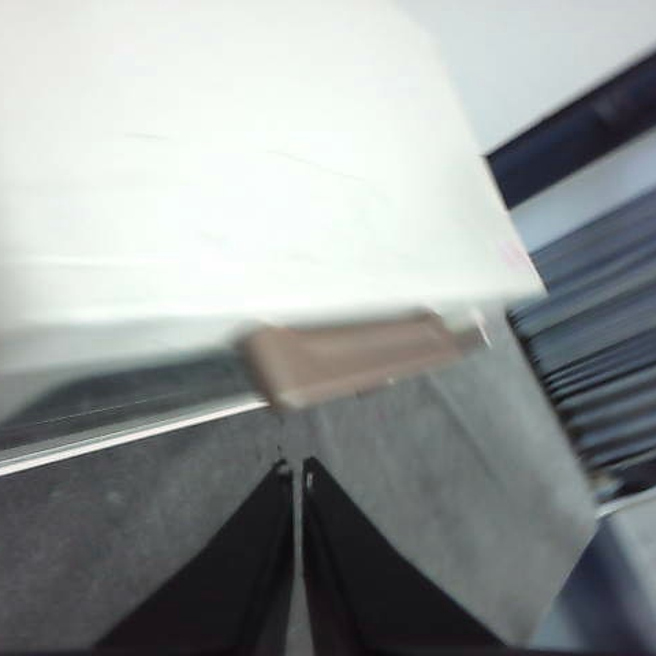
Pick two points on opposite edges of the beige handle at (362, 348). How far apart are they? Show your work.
True size ≈ 2.7 cm
Endpoints: (359, 320), (367, 390)
Size in pixels = √((367 − 359)² + (390 − 320)²) = 70 px
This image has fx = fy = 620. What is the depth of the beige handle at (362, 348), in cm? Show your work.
Depth = focal length × true size ÷ size in pixels = 620 × 2.7 ÷ 70 = 23.9 cm
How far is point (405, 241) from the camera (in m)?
0.260
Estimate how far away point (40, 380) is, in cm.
15.8
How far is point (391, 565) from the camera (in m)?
0.080
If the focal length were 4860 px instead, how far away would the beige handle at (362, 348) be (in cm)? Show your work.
Depth = focal length × true size ÷ size in pixels = 4860 × 2.7 ÷ 70 = 187.5 cm
